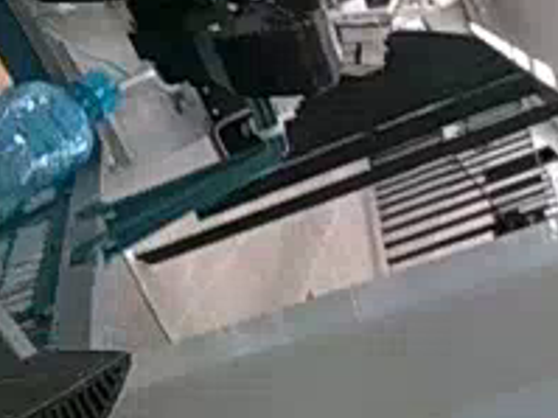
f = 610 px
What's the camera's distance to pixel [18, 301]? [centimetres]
33.6

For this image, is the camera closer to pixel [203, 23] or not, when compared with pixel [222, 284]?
Yes.

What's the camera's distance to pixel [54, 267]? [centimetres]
34.6

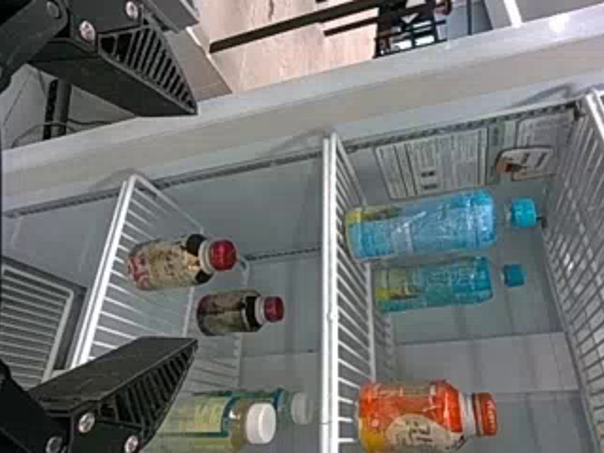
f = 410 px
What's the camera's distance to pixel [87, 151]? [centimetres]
54.6

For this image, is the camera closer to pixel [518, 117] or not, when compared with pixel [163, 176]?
Yes.

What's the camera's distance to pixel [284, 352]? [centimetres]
75.7

